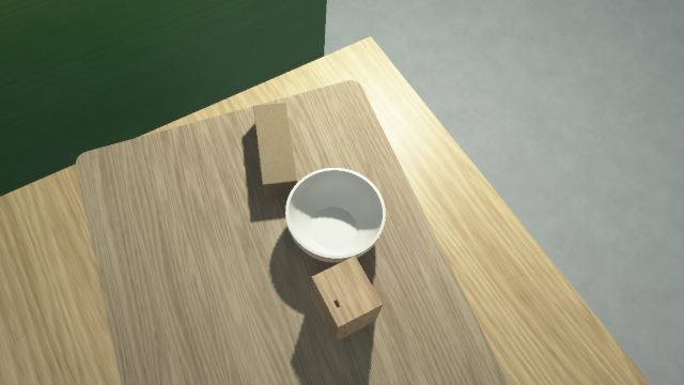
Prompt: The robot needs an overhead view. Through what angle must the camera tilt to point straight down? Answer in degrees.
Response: 28

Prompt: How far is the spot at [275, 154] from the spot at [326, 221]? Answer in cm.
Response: 11.3

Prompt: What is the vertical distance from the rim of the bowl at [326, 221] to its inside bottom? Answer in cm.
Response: 5.2

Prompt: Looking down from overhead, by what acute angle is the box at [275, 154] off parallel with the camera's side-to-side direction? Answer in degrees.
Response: 81

